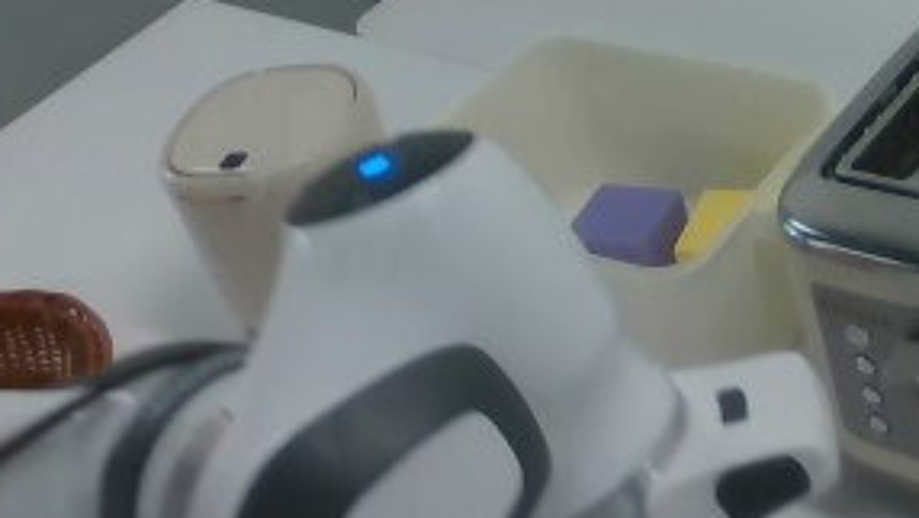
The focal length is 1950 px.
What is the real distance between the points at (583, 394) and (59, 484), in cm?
17.9
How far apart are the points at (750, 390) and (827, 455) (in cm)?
4.3
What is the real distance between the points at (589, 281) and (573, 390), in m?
0.038
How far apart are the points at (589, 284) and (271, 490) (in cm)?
13.2
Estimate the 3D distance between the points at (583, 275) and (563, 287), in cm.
1.3
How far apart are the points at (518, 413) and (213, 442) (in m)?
0.096
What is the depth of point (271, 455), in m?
0.591
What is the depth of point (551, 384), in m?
0.645
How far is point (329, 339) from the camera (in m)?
0.611
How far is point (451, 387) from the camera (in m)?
0.613
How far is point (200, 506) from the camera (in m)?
0.600
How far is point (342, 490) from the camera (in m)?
0.585
